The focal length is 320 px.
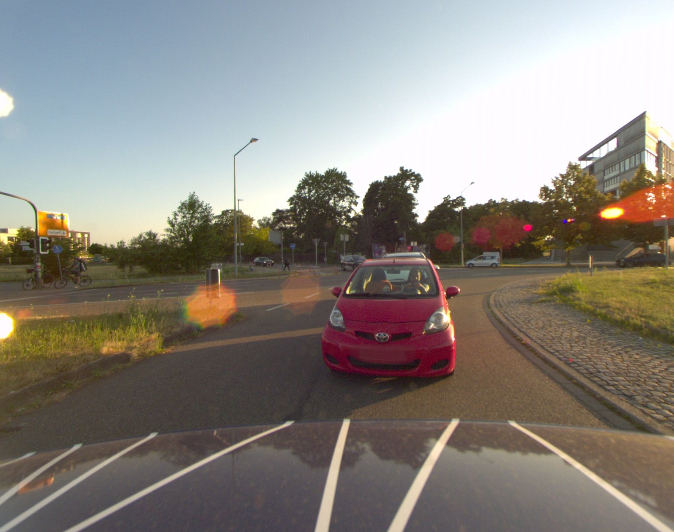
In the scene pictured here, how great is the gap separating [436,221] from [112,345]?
68.0 meters

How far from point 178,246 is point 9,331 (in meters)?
25.4

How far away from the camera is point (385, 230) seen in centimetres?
5198

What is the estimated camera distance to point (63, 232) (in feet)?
68.0

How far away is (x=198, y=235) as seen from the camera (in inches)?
1215

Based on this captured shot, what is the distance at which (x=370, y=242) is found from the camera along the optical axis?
52.6 metres

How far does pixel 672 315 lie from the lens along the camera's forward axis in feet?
20.6

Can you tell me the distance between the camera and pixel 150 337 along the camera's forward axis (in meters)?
6.17

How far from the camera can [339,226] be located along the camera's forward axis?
231 ft

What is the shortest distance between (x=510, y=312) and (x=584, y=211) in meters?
41.4

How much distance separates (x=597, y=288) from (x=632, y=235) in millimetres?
41804

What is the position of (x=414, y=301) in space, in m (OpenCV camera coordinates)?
(1.26, 0.57, 5.17)

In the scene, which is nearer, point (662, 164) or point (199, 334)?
point (199, 334)

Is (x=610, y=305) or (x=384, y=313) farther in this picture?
(x=610, y=305)

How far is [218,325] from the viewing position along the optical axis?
7108mm

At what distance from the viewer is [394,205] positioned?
4805 cm

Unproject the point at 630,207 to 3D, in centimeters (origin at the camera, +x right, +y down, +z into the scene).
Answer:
(3607, -715, 3812)

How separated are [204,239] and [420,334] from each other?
30407mm

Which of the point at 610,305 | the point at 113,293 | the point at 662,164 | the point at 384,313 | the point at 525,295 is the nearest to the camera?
the point at 384,313

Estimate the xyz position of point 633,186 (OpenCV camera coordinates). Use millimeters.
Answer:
(37249, -10022, 38866)

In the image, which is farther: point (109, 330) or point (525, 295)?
point (525, 295)

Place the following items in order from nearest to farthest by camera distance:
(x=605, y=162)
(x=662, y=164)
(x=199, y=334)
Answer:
1. (x=199, y=334)
2. (x=662, y=164)
3. (x=605, y=162)

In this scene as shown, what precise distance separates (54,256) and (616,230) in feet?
185
